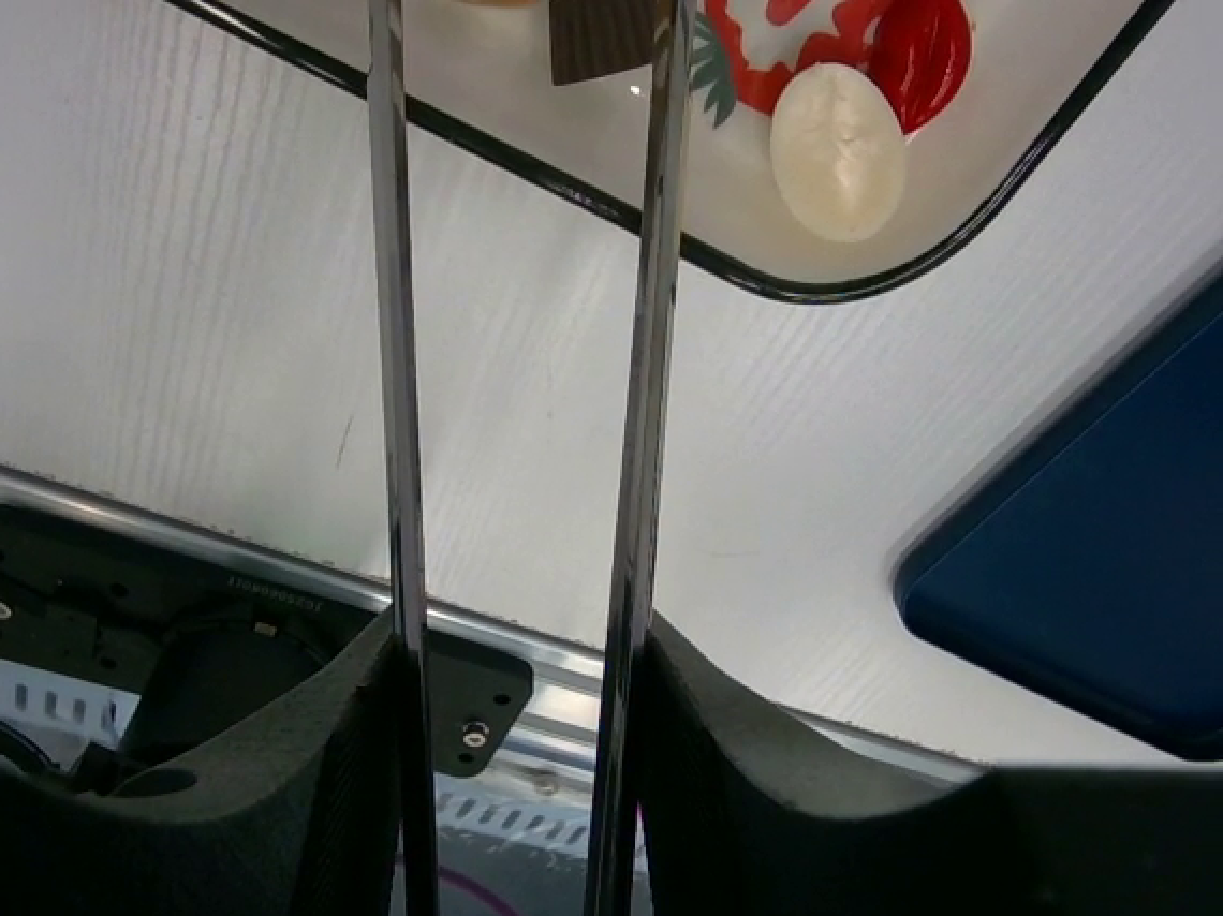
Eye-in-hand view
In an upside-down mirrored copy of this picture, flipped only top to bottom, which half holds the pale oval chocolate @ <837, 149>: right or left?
Right
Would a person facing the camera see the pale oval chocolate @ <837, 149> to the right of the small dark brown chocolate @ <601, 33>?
No
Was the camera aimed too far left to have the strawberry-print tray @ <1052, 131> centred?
Yes
